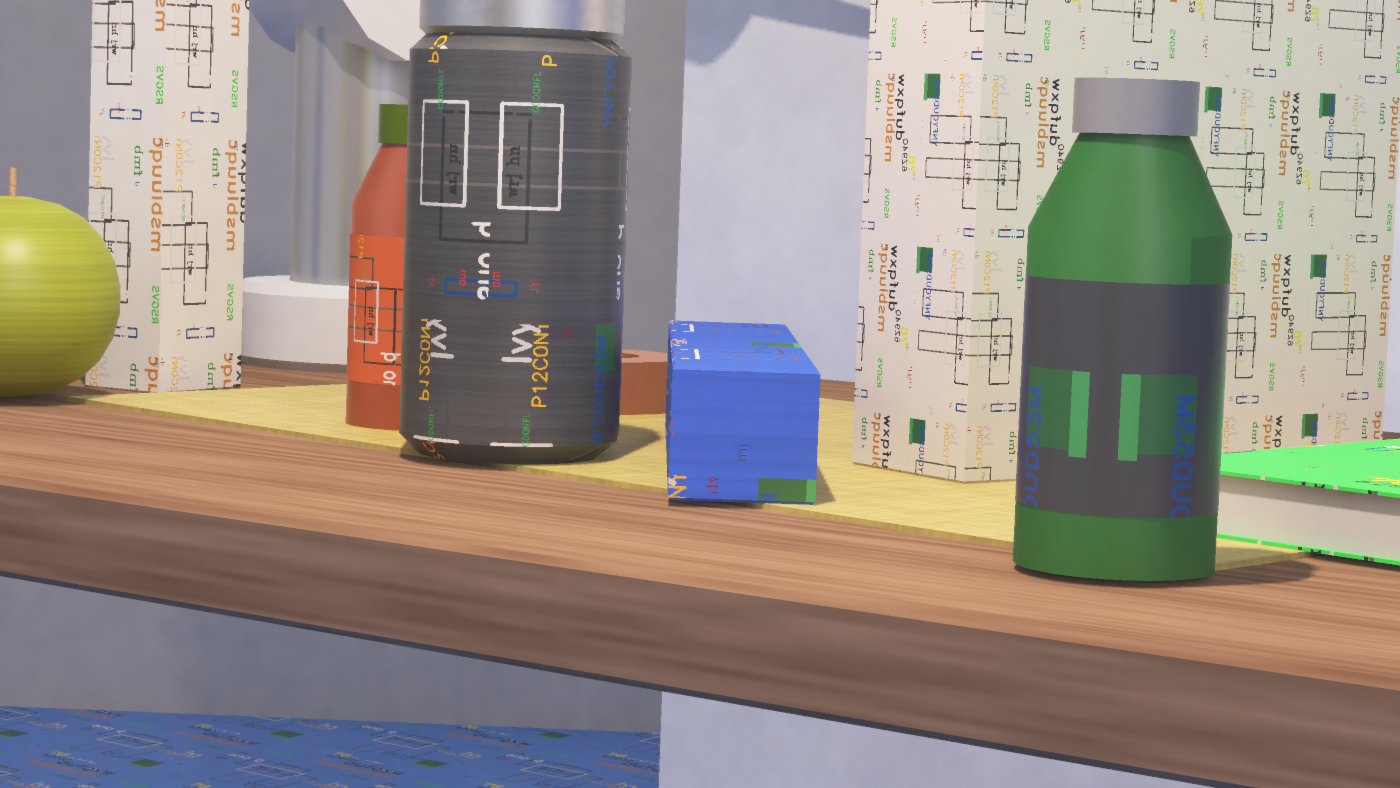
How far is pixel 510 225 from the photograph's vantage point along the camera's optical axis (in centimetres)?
86.7

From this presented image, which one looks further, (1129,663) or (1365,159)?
(1365,159)

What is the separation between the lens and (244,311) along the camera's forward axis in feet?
4.017

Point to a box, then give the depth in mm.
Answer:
(740, 414), 804 mm

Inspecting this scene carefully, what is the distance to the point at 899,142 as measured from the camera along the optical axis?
89.2 centimetres

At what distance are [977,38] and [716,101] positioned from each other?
0.729 metres

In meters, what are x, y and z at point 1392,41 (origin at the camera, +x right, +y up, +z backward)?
(0.229, 0.117, -0.963)

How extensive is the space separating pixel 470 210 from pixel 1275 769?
1.175ft

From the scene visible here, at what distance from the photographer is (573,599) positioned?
0.697 m

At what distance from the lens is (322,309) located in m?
1.199

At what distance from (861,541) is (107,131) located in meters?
0.449

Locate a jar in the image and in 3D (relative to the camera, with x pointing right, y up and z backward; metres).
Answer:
(515, 230), at (-0.055, 0.049, -0.867)

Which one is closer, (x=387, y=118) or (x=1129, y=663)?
(x=1129, y=663)

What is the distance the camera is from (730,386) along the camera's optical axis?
2.634 ft

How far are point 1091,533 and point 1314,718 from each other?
109mm

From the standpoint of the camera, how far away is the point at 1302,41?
93.8 cm

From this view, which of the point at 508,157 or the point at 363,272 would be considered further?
the point at 363,272

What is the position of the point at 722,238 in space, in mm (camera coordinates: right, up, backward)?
(12, 85, -1587)

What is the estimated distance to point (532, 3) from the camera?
0.865 m
